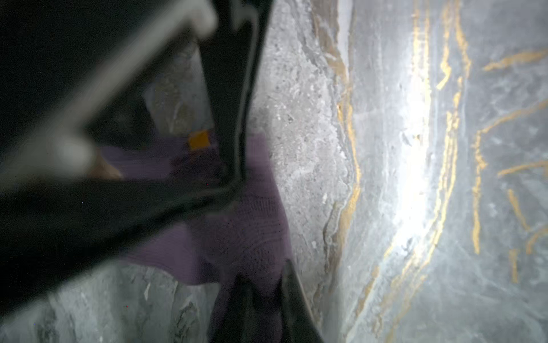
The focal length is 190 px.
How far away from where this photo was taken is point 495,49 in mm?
79

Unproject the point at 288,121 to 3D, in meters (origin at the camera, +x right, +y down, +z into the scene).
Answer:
(0.010, -0.020, 0.105)

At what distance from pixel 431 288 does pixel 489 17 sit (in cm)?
11.4

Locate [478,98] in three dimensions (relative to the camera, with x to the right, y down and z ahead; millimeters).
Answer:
(89, -25, 82)

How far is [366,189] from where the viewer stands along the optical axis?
98 millimetres

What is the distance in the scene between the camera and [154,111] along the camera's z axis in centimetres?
13.0

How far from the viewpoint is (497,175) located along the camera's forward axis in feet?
0.27

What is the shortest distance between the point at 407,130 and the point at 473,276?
0.07 metres

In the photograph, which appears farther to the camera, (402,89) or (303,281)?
(303,281)

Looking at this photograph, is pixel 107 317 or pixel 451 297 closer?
pixel 451 297

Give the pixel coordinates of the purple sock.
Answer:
(252,226)

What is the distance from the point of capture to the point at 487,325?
0.09 metres

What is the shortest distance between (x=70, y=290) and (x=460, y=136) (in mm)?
310

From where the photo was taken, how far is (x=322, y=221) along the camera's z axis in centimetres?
10.6

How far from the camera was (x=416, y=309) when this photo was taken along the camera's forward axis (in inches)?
3.81

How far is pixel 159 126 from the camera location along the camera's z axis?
13.0 cm

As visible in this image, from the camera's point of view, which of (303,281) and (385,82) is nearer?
(385,82)

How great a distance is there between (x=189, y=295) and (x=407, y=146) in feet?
0.54
